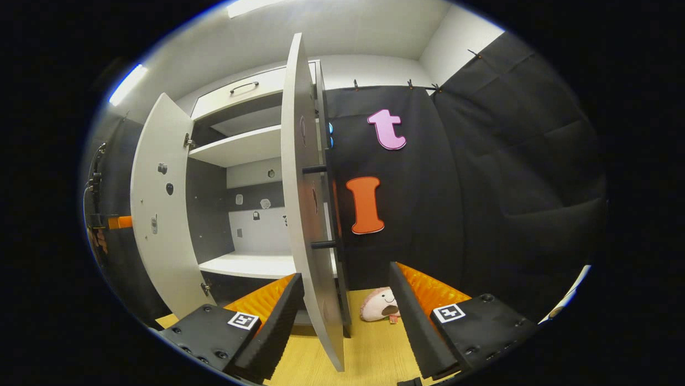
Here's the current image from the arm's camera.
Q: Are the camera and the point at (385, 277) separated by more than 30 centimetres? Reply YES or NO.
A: YES
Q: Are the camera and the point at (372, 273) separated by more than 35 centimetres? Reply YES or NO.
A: YES
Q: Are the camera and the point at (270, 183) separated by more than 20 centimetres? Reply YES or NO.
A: YES
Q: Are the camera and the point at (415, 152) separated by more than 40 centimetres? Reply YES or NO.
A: YES
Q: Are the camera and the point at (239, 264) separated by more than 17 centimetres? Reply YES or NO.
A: YES
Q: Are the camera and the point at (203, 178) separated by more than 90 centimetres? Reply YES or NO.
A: NO
